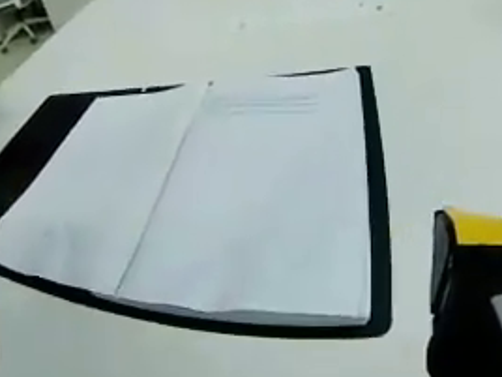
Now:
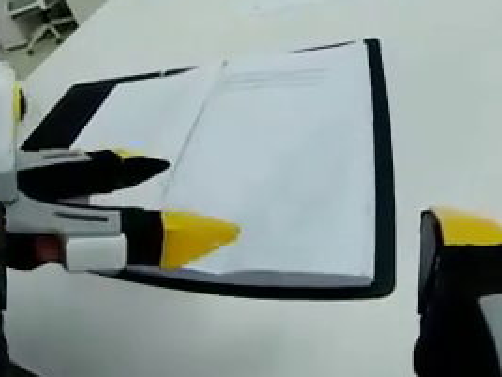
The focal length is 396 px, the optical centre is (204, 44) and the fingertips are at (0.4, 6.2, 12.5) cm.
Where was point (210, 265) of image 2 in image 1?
[201, 301]
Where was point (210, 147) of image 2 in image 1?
[197, 173]
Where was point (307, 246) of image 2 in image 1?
[301, 285]
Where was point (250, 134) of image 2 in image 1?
[238, 162]
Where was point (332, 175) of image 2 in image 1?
[325, 210]
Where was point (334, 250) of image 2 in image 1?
[329, 289]
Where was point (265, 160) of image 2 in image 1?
[255, 191]
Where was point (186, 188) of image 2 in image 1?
[172, 215]
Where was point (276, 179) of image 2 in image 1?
[267, 211]
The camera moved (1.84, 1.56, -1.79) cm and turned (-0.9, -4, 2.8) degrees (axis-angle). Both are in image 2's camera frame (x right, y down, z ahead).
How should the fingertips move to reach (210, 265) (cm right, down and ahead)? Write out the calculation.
Same point in image 1: (201, 301)
Lens distortion: large, but it mostly cancels out here
Corrected for the turn = (201, 301) rotated by (0.9, 4, -2.8) degrees = (241, 292)
Parallax in x = 241 − 210 = 31 px
Pixels from centre = 241 − 204 = 37 px
Depth = (focal length × move right − pixels from centre × move ahead) ÷ parallax = (396 × 1.84 − 37 × (-1.79)) ÷ 31 = (728.64 − (-66.23)) ÷ 31 = 794.87 ÷ 31 = 25.6 cm
Right of the camera ≈ 0.4 cm
Down from the camera ≈ 16.0 cm
From the fingertips = (right, down, depth) − fingertips = (0.4, 16.0, 25.6) − (0.4, 6.2, 12.5) = (0.0, 9.8, 13.1) cm
Between the fingers? no
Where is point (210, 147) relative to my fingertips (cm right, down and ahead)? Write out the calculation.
Same point in image 1: (197, 173)
Lens distortion: small
Corrected for the turn = (197, 173) rotated by (0.9, 4, -2.8) degrees = (231, 166)
Parallax in x = 231 − 210 = 21 px
Pixels from centre = 231 − 204 = 27 px
Depth = (focal length × move right − pixels from centre × move ahead) ÷ parallax = (396 × 1.84 − 27 × (-1.79)) ÷ 21 = (728.64 − (-48.33)) ÷ 21 = 776.97 ÷ 21 = 37.0 cm
Right of the camera ≈ 0.6 cm
Down from the camera ≈ 9.8 cm
From the fingertips = (right, down, depth) − fingertips = (0.6, 9.8, 37.0) − (0.4, 6.2, 12.5) = (0.2, 3.6, 24.5) cm
Between the fingers? no
